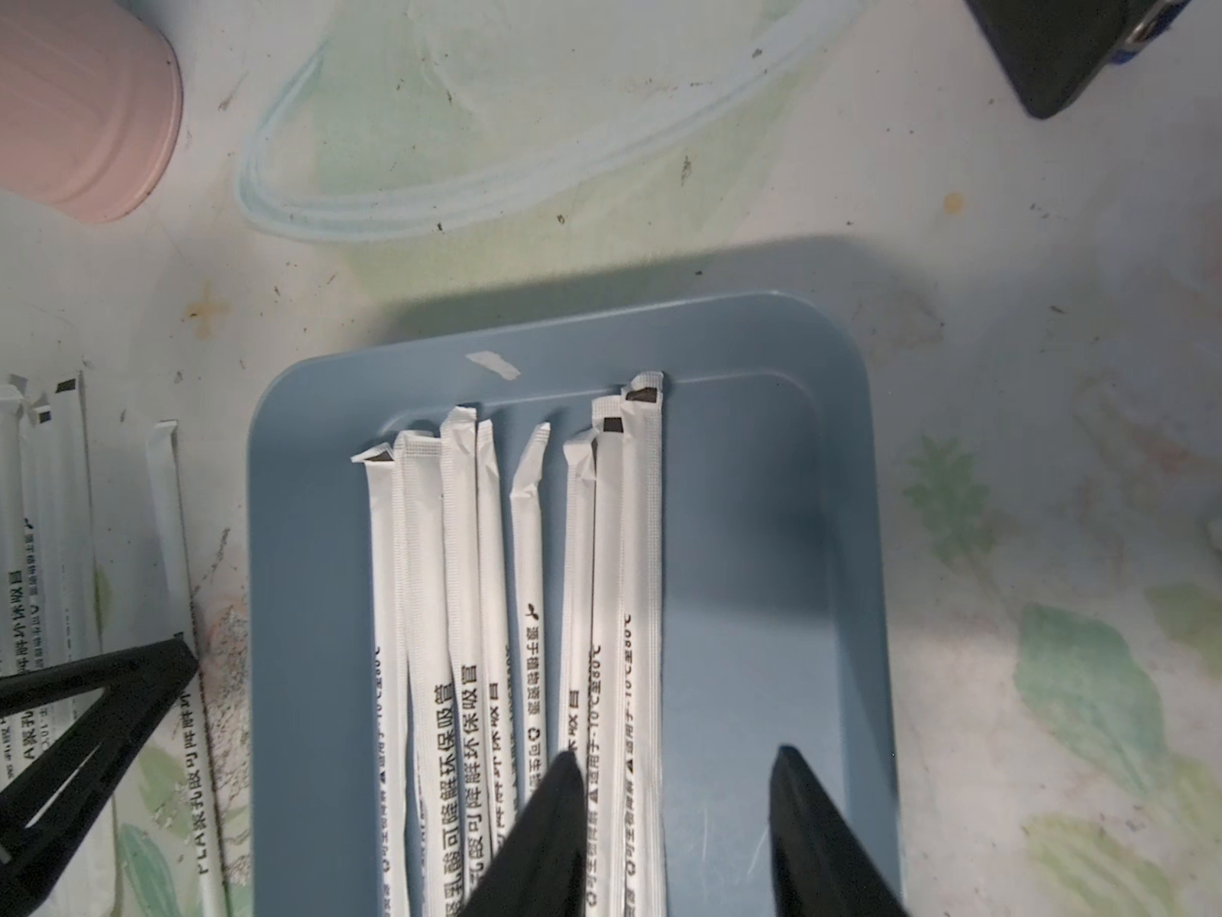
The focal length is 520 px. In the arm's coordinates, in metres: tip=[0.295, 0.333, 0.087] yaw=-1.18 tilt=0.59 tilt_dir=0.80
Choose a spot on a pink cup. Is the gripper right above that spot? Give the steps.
Pink cup: at (53, 84)
Spot straight below the gripper: (722, 660)
Error right in the image ~ -0.249 m
Error up in the image ~ 0.193 m
Image right, in the arm's axes = (cos(yaw), sin(yaw)) = (cos(-1.18), sin(-1.18)) = (0.381, -0.925)
Image up, in the arm's axes = (-sin(yaw), cos(yaw)) = (0.925, 0.381)
Move = error right * image right + error up * image up = -0.249 * (0.381, -0.925) + 0.193 * (0.925, 0.381) = (0.084, 0.304) m
New position = tip + move = (0.295, 0.333) + (0.084, 0.304) = (0.379, 0.637) m
Length of the move = sqrt(0.084**2 + 0.304**2) = 0.315 m
Lined up (within 0.02 m)? 0.315 >= 0.02, so no
